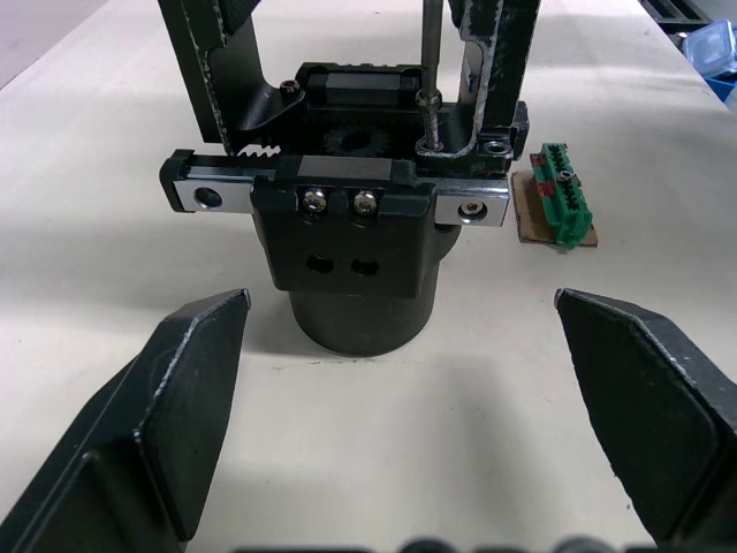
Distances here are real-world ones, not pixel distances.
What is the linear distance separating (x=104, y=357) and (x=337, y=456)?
0.08 m

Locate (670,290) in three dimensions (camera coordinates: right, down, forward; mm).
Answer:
(100, 6, 148)

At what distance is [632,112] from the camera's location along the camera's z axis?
21.9cm

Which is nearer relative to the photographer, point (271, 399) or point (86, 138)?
point (271, 399)

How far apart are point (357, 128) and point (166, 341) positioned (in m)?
0.07

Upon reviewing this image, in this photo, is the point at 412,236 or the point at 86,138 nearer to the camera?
the point at 412,236

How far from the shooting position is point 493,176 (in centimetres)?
9.1

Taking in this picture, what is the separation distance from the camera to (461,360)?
0.13 metres

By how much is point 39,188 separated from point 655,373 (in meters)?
0.23

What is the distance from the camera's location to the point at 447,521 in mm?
106

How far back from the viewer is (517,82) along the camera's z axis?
8.2 cm

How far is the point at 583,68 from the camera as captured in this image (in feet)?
0.82

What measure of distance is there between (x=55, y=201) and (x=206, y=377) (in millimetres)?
161

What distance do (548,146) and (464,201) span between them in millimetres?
109

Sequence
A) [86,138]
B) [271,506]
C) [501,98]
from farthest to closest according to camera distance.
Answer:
[86,138] > [271,506] > [501,98]

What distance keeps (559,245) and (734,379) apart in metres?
0.06

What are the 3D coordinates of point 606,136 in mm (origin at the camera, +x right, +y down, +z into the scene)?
(110, -63, 207)

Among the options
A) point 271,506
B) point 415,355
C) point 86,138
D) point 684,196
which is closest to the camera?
point 271,506

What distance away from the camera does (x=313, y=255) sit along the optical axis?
0.09 m

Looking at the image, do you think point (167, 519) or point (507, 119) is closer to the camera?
point (167, 519)

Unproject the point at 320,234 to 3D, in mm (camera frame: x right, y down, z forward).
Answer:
(-9, -8, 88)

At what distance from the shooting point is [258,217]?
0.09 metres

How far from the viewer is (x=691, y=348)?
0.07m
